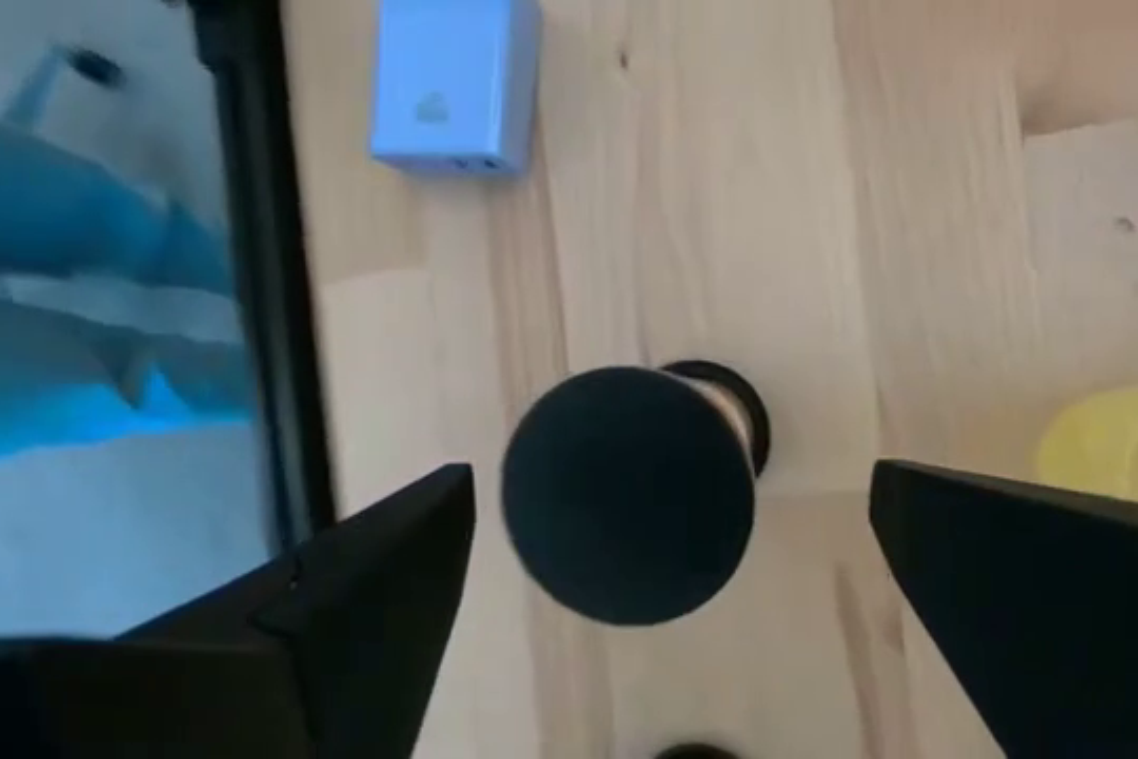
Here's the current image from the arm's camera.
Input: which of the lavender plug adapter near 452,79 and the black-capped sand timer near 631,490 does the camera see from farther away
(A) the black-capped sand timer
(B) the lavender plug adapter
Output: (B)
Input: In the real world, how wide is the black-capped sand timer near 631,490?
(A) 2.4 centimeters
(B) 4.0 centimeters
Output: (B)
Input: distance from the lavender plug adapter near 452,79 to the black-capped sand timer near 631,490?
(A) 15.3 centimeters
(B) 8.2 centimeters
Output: (A)
